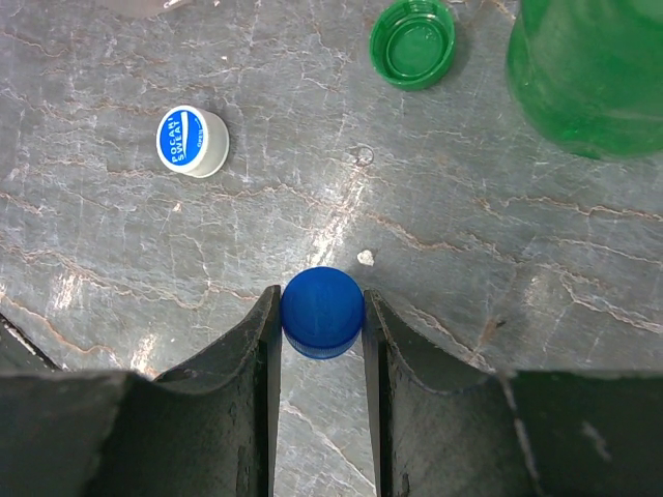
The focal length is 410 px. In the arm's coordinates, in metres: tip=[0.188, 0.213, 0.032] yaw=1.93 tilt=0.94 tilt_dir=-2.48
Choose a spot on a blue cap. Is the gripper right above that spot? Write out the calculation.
Blue cap: pixel (323, 312)
Going straight down, the gripper lands at: (323, 297)
Error right in the image: about 0.005 m
Error up in the image: about -0.003 m
Image right, in the arm's axes = (cos(yaw), sin(yaw)) = (cos(1.93), sin(1.93)) = (-0.352, 0.936)
Image up, in the arm's axes = (-sin(yaw), cos(yaw)) = (-0.936, -0.352)
Move = error right * image right + error up * image up = 0.005 * (-0.352, 0.936) + (-0.003) * (-0.936, -0.352) = (0.001, 0.006) m
Goal = tip + move = (0.188, 0.213) + (0.001, 0.006) = (0.189, 0.219) m
Length of the move = sqrt(0.001^2 + 0.006^2) = 0.006 m
Lined up (within 0.02 m)? 0.006 < 0.02, so yes
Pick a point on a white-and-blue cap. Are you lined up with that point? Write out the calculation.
White-and-blue cap: pixel (192, 141)
Going straight down, the gripper lands at: (323, 297)
Error right in the image: about -0.062 m
Error up in the image: about 0.065 m
Image right, in the arm's axes = (cos(yaw), sin(yaw)) = (cos(1.93), sin(1.93)) = (-0.352, 0.936)
Image up, in the arm's axes = (-sin(yaw), cos(yaw)) = (-0.936, -0.352)
Move = error right * image right + error up * image up = -0.062 * (-0.352, 0.936) + 0.065 * (-0.936, -0.352) = (-0.039, -0.081) m
Goal = tip + move = (0.188, 0.213) + (-0.039, -0.081) = (0.149, 0.132) m
Length of the move = sqrt((-0.039)^2 + (-0.081)^2) = 0.090 m
Lined up (within 0.02 m)? 0.090 >= 0.02, so no
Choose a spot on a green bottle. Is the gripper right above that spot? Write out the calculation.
Green bottle: pixel (591, 72)
Going straight down, the gripper lands at: (323, 297)
Error right in the image: about 0.075 m
Error up in the image: about 0.050 m
Image right, in the arm's axes = (cos(yaw), sin(yaw)) = (cos(1.93), sin(1.93)) = (-0.352, 0.936)
Image up, in the arm's axes = (-sin(yaw), cos(yaw)) = (-0.936, -0.352)
Move = error right * image right + error up * image up = 0.075 * (-0.352, 0.936) + 0.050 * (-0.936, -0.352) = (-0.073, 0.053) m
Goal = tip + move = (0.188, 0.213) + (-0.073, 0.053) = (0.115, 0.266) m
Length of the move = sqrt((-0.073)^2 + 0.053^2) = 0.090 m
Lined up (within 0.02 m)? 0.090 >= 0.02, so no
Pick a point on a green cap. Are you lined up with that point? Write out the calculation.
Green cap: pixel (413, 42)
Going straight down, the gripper lands at: (323, 297)
Error right in the image: about 0.031 m
Error up in the image: about 0.094 m
Image right, in the arm's axes = (cos(yaw), sin(yaw)) = (cos(1.93), sin(1.93)) = (-0.352, 0.936)
Image up, in the arm's axes = (-sin(yaw), cos(yaw)) = (-0.936, -0.352)
Move = error right * image right + error up * image up = 0.031 * (-0.352, 0.936) + 0.094 * (-0.936, -0.352) = (-0.099, -0.004) m
Goal = tip + move = (0.188, 0.213) + (-0.099, -0.004) = (0.089, 0.209) m
Length of the move = sqrt((-0.099)^2 + (-0.004)^2) = 0.099 m
Lined up (within 0.02 m)? 0.099 >= 0.02, so no
